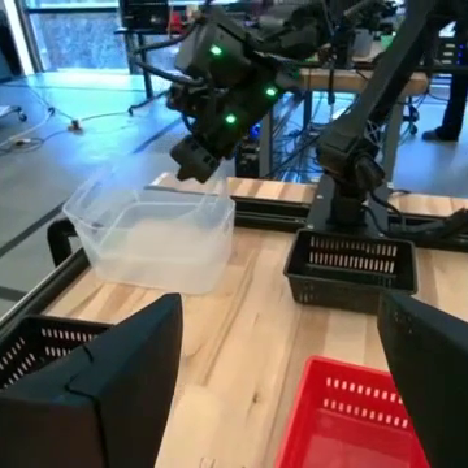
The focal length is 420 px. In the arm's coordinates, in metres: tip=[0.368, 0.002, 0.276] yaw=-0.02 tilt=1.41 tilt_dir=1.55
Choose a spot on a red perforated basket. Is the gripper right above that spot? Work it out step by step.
Red perforated basket: pixel (350, 428)
Spot straight below the gripper: below the picture
Error right in the picture ≈ 0.088 m
Error up in the picture ≈ 0.166 m
Picture right, in the arm's axes = (cos(yaw), sin(yaw)) = (cos(-0.02), sin(-0.02)) = (1.000, -0.020)
Picture up, in the arm's axes = (-sin(yaw), cos(yaw)) = (0.020, 1.000)
Move = error right × picture right + error up × picture up = 0.088 × (1.000, -0.020) + 0.166 × (0.020, 1.000) = (0.091, 0.164) m
New position = tip + move = (0.368, 0.002) + (0.091, 0.164) = (0.459, 0.166) m
Length of the move = √(0.091² + 0.164²) = 0.188 m
Lined up (within 0.02 m)? 0.188 ≥ 0.02, so no
